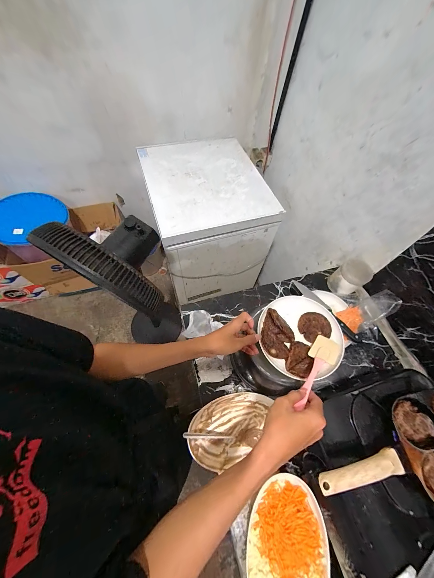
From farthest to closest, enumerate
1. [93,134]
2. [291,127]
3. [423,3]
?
[93,134] > [291,127] > [423,3]

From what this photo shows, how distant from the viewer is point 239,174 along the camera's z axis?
33.19 inches

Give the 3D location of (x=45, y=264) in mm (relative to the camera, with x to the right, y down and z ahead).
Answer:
(-870, -124, 1058)

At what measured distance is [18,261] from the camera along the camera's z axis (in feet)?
3.297

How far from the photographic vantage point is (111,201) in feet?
3.829

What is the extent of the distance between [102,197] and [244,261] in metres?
0.852

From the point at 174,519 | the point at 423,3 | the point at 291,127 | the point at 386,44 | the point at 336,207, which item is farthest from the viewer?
the point at 291,127

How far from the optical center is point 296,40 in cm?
67.7

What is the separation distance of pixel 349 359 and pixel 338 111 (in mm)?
748

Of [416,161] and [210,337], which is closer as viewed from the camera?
[210,337]

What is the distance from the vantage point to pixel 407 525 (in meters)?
0.371

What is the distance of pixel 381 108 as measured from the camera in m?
0.518

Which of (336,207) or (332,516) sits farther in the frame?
(336,207)

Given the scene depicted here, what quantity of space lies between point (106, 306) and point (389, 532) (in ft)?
4.933

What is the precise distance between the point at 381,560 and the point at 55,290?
1618 mm

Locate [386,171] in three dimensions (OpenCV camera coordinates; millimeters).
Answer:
(434, -302, 534)

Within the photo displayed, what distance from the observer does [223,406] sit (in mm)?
540

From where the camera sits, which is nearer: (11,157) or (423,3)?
(423,3)

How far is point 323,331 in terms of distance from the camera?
488 mm

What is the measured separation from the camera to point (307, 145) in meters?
0.780

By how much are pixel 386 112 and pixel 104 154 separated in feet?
3.789

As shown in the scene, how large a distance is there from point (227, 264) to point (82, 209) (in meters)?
0.887

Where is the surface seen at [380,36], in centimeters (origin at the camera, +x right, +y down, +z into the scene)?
(37.8, -58.4, 48.2)
